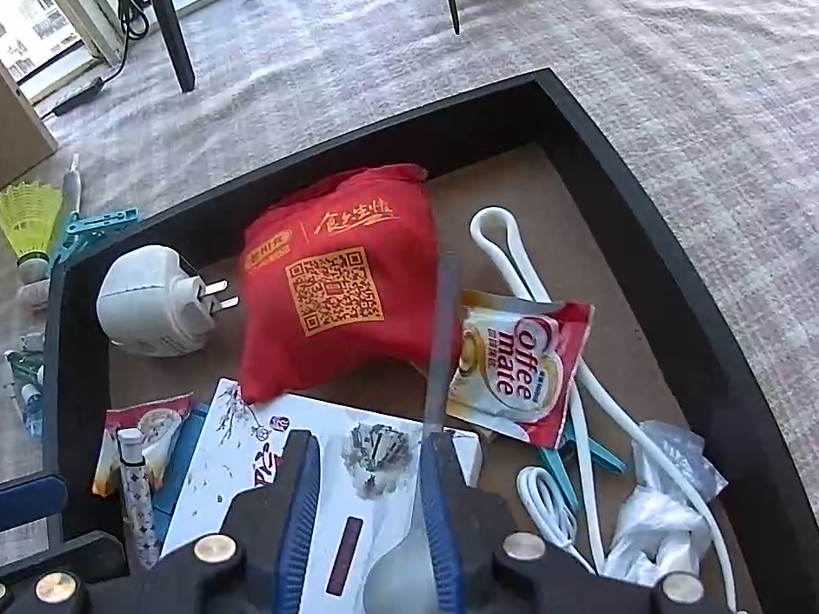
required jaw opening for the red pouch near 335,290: 9 cm
